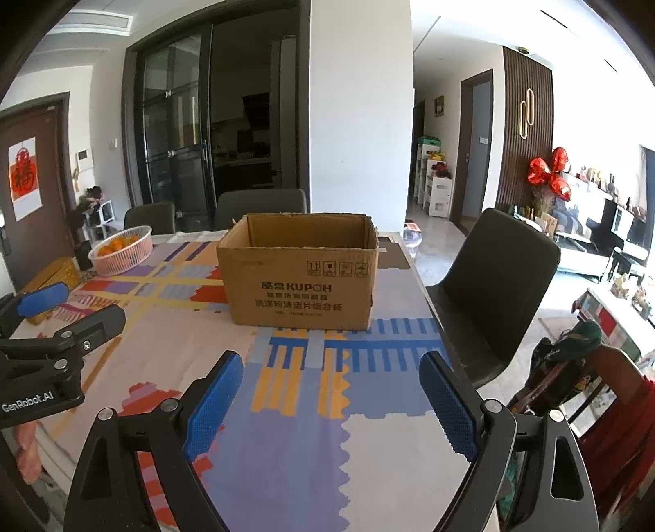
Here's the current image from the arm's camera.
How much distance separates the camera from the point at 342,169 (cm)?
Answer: around 138.8cm
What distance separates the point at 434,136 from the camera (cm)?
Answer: around 357.9cm
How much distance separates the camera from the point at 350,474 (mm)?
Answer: around 212mm
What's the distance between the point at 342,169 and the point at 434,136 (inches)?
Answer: around 131.4in
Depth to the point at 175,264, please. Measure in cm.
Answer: around 61.3cm
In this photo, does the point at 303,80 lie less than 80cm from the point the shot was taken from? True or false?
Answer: false
